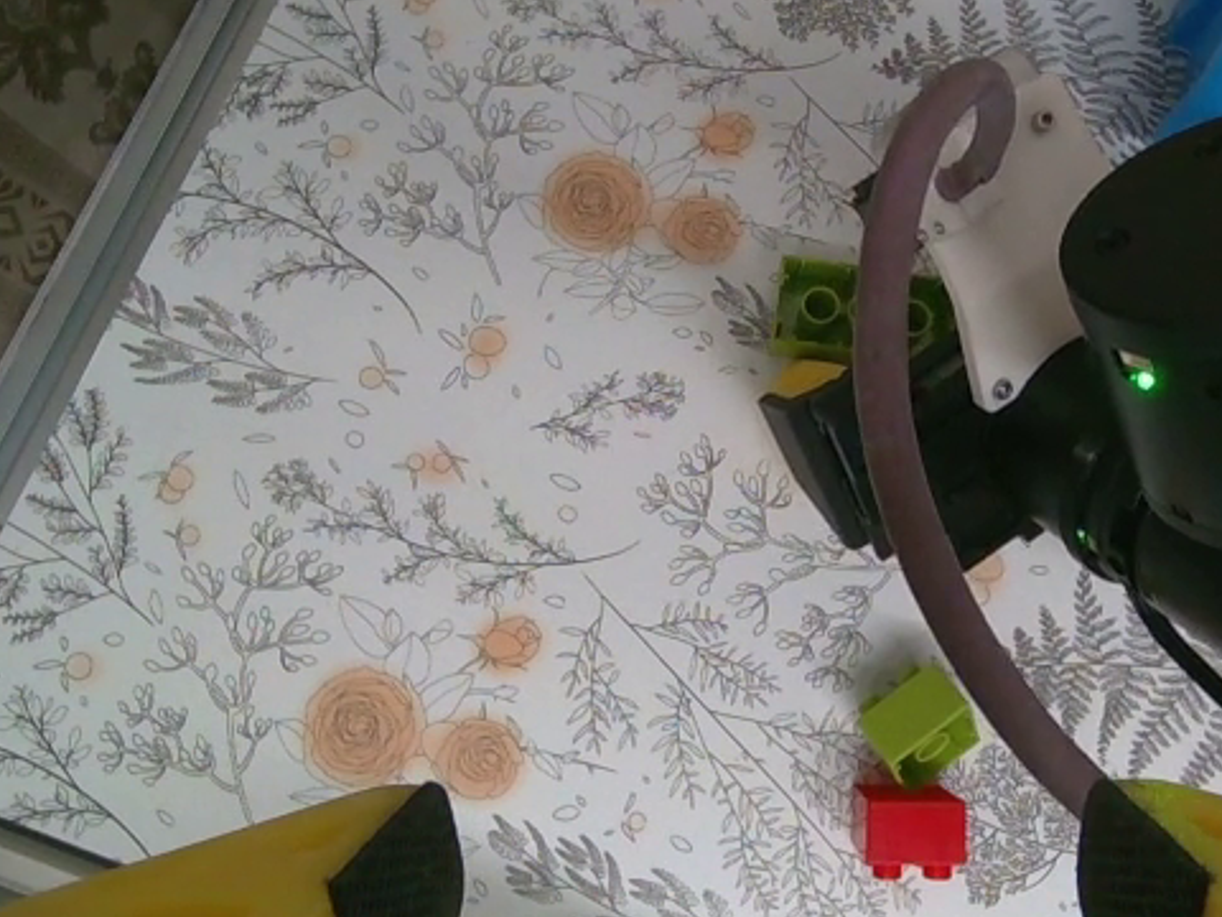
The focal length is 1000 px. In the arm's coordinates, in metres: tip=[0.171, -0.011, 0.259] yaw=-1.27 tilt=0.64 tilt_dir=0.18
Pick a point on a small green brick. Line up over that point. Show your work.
Small green brick: pixel (917, 719)
Spot straight below the gripper: (703, 701)
Gap right in the image ≈ 0.067 m
Gap up in the image ≈ -0.005 m
Image right, in the arm's axes = (cos(yaw), sin(yaw)) = (cos(-1.27), sin(-1.27)) = (0.296, -0.955)
Image up, in the arm's axes = (-sin(yaw), cos(yaw)) = (0.955, 0.296)
Move = gap right × image right + gap up × image up = 0.067 × (0.296, -0.955) + (-0.005) × (0.955, 0.296) = (0.015, -0.065) m
New position = tip + move = (0.171, -0.011) + (0.015, -0.065) = (0.186, -0.076) m
Length of the move = √(0.015² + (-0.065)²) = 0.067 m
Lined up already (within 0.02 m)? 0.067 ≥ 0.02, so no
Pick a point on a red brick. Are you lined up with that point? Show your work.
Red brick: pixel (910, 826)
Spot straight below the gripper: (703, 701)
Gap right in the image ≈ 0.063 m
Gap up in the image ≈ -0.037 m
Image right, in the arm's axes = (cos(yaw), sin(yaw)) = (cos(-1.27), sin(-1.27)) = (0.296, -0.955)
Image up, in the arm's axes = (-sin(yaw), cos(yaw)) = (0.955, 0.296)
Move = gap right × image right + gap up × image up = 0.063 × (0.296, -0.955) + (-0.037) × (0.955, 0.296) = (-0.017, -0.071) m
New position = tip + move = (0.171, -0.011) + (-0.017, -0.071) = (0.154, -0.082) m
Length of the move = √((-0.017)² + (-0.071)²) = 0.073 m
Lined up (within 0.02 m)? 0.073 ≥ 0.02, so no
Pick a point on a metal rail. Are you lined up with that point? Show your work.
Metal rail: pixel (118, 235)
Spot straight below the gripper: (703, 701)
Gap right in the image ≈ -0.216 m
Gap up in the image ≈ 0.172 m
Image right, in the arm's axes = (cos(yaw), sin(yaw)) = (cos(-1.27), sin(-1.27)) = (0.296, -0.955)
Image up, in the arm's axes = (-sin(yaw), cos(yaw)) = (0.955, 0.296)
Move = gap right × image right + gap up × image up = -0.216 × (0.296, -0.955) + 0.172 × (0.955, 0.296) = (0.100, 0.257) m
New position = tip + move = (0.171, -0.011) + (0.100, 0.257) = (0.271, 0.246) m
Length of the move = √(0.100² + 0.257²) = 0.276 m
Lined up (within 0.02 m)? 0.276 ≥ 0.02, so no
